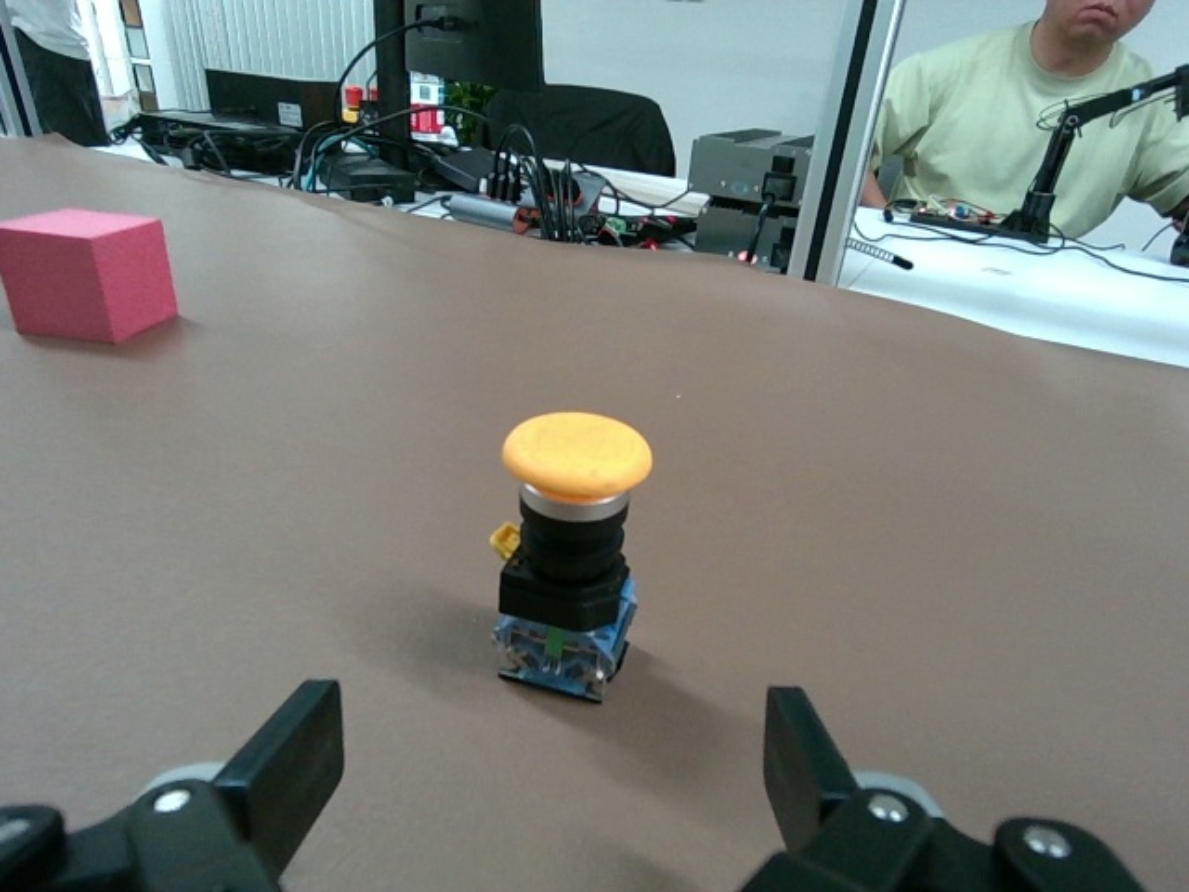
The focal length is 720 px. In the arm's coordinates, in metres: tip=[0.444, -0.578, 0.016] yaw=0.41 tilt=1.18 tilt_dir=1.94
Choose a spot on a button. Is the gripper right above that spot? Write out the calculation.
Button: pixel (574, 549)
Spot straight below the gripper: (549, 798)
Error right in the image ≈ 0.002 m
Error up in the image ≈ 0.034 m
Image right, in the arm's axes = (cos(yaw), sin(yaw)) = (cos(0.41), sin(0.41)) = (0.917, 0.399)
Image up, in the arm's axes = (-sin(yaw), cos(yaw)) = (-0.399, 0.917)
Move = error right · image right + error up · image up = 0.002 · (0.917, 0.399) + 0.034 · (-0.399, 0.917) = (-0.012, 0.032) m
Target = tip + move = (0.444, -0.578) + (-0.012, 0.032) = (0.432, -0.546) m
Distance to move = √((-0.012)² + 0.032²) = 0.034 m
Lined up (within 0.02 m)? 0.034 ≥ 0.02, so no
